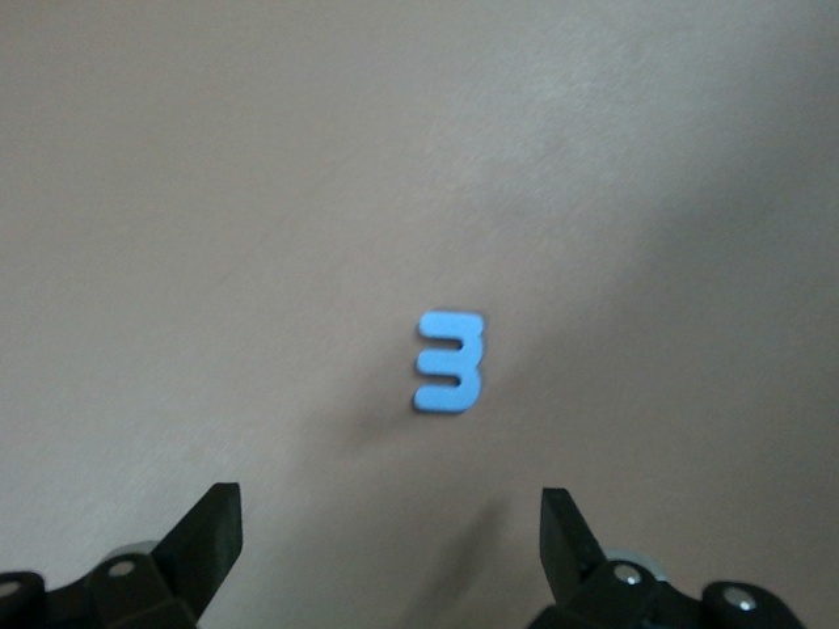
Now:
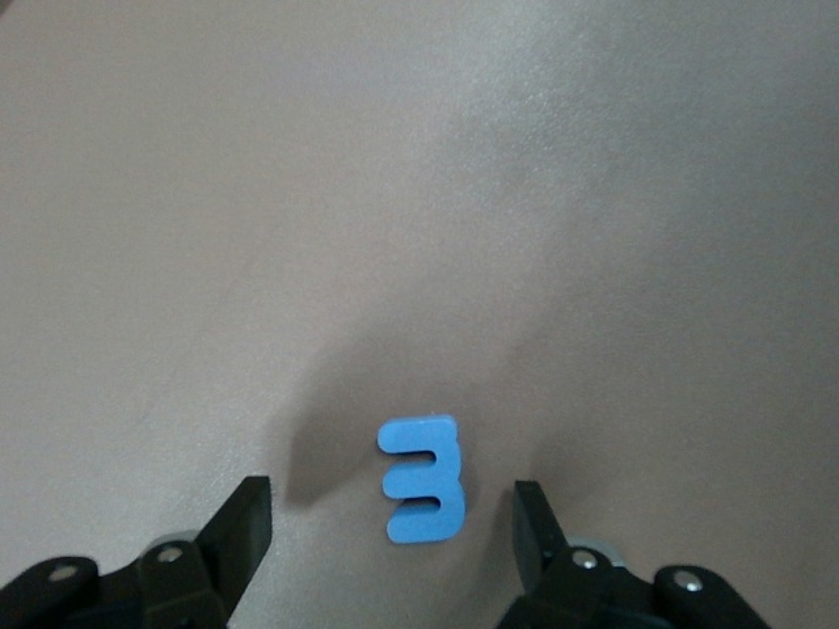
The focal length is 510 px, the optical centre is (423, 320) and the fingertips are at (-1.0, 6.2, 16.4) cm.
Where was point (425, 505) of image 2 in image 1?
[449, 381]
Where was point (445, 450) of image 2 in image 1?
[470, 340]
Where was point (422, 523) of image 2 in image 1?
[444, 395]
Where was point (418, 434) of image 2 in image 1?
[451, 325]
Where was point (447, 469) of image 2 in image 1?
[470, 356]
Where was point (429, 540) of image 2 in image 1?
[448, 410]
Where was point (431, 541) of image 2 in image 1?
[450, 411]
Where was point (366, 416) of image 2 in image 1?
[410, 304]
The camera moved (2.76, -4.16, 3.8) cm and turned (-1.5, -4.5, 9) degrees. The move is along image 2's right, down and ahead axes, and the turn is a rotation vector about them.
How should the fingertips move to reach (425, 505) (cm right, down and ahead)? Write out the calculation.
Same point in image 1: (449, 381)
Lens distortion: small
Without the rotation = (449, 381) rotated by (1.5, 4.5, -9) degrees = (497, 360)
Shift in y = 360 - 505 = -145 px
Pixels from centre = 360 - 320 = 40 px
Depth = (focal length · move down - pixels from centre · move ahead) / shift = (510 · (-4.16) - 40 · 3.8) / (-145) = (-2121.6 - 152) / (-145) = -2273.6 / (-145) = 15.7 cm
Right of the camera = (x - centre x) · depth / focal length = (425 - 423) · 15.7 / 510 = 0.1 cm
Down from the camera = (y - centre y) · depth / focal length = (505 - 320) · 15.7 / 510 = 5.7 cm
Offset = (right, down, depth) - fingertips = (0.1, 5.7, 15.7) - (-1.0, 6.2, 16.4) = (1.1, -0.5, -0.7) cm
Between the fingers? yes
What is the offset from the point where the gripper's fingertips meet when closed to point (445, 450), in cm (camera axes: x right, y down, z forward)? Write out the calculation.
Same point in image 1: (470, 340)
Lens distortion: small
Without the rotation = (470, 340) rotated by (1.5, 4.5, -9) degrees = (512, 316)
Shift in y = 316 - 450 = -134 px
Pixels from centre = 316 - 320 = -4 px
Depth = (focal length · move down - pixels from centre · move ahead) / shift = (510 · (-4.16) - (-4) · 3.8) / (-134) = (-2121.6 - (-15.2)) / (-134) = -2106.4 / (-134) = 15.7 cm
Right of the camera = (x - centre x) · depth / focal length = (445 - 423) · 15.7 / 510 = 0.7 cm
Down from the camera = (y - centre y) · depth / focal length = (450 - 320) · 15.7 / 510 = 4.0 cm
Offset = (right, down, depth) - fingertips = (0.7, 4.0, 15.7) - (-1.0, 6.2, 16.4) = (1.7, -2.2, -0.7) cm
Between the fingers? no
